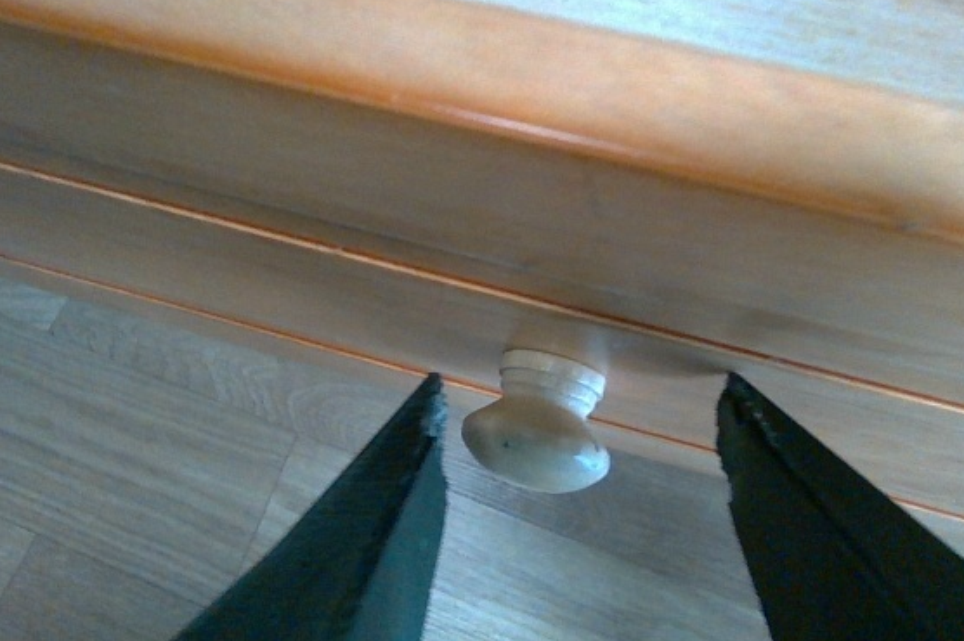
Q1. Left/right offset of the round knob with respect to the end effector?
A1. In the left-right direction, the round knob is displaced from the claw by 0.005 metres left.

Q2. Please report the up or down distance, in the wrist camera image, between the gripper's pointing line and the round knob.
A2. Viewed through the wrist-mounted camera, the round knob is displaced vertically from the gripper's boresight by 0.010 metres down.

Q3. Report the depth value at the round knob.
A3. The photo places the round knob at a depth of 0.105 metres.

